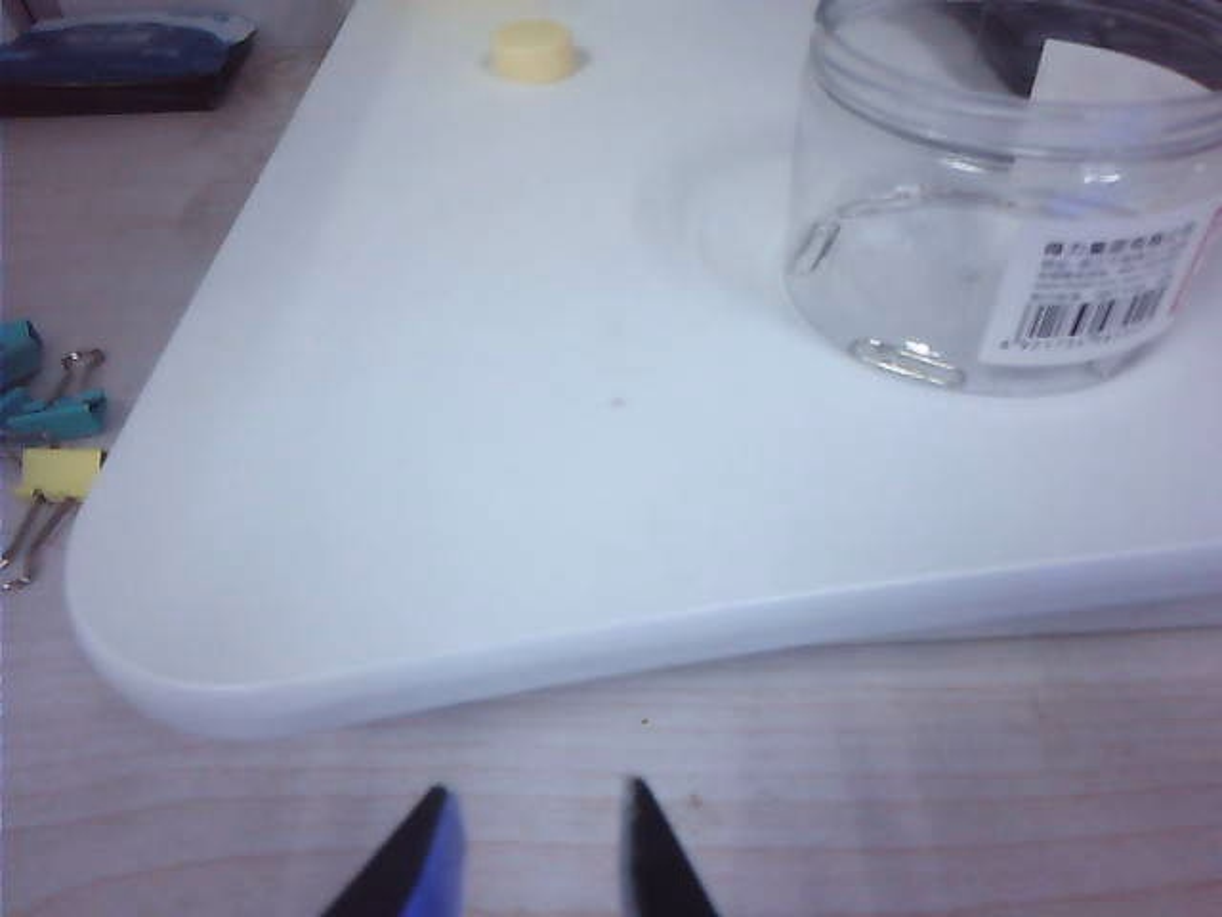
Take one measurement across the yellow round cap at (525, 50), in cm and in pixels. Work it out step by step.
Actual size ≈ 3.1 cm
Edges: (493, 50), (573, 50)
Size in the image = 573 − 493 = 80 px
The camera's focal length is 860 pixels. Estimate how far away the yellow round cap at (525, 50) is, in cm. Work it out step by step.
Depth = focal length × actual size / size in the image = 860 × 3.1 / 80 = 33.3 cm
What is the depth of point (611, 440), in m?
0.198
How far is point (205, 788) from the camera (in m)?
0.201
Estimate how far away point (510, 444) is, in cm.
19.9
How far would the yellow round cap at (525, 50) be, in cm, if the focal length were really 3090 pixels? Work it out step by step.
Depth = focal length × actual size / size in the image = 3090 × 3.1 / 80 = 119.7 cm
